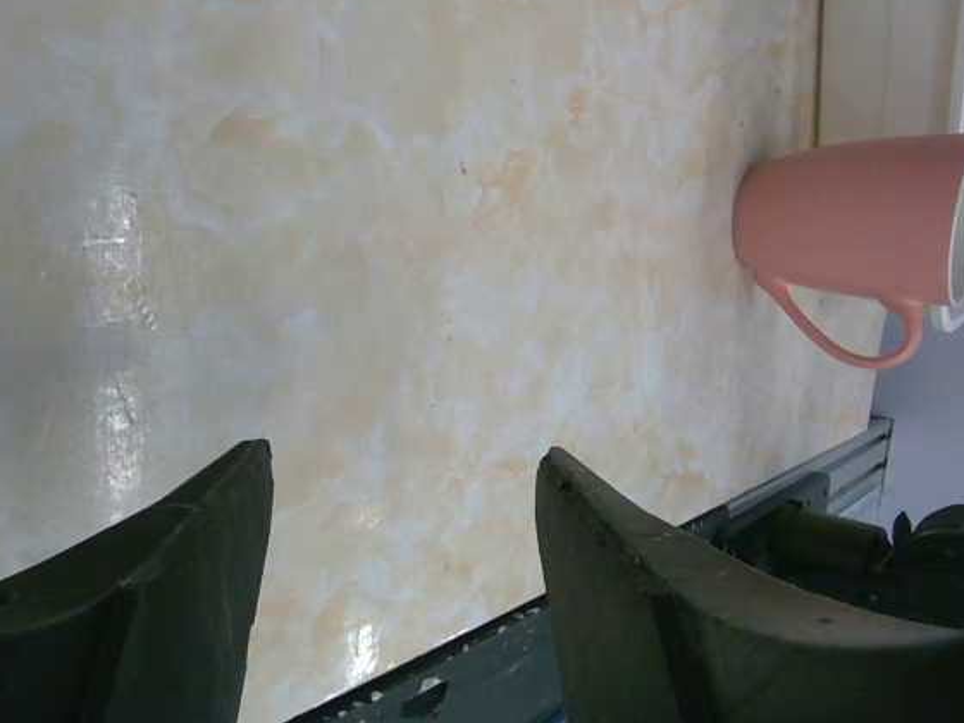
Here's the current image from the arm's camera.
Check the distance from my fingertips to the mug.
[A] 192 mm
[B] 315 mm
B
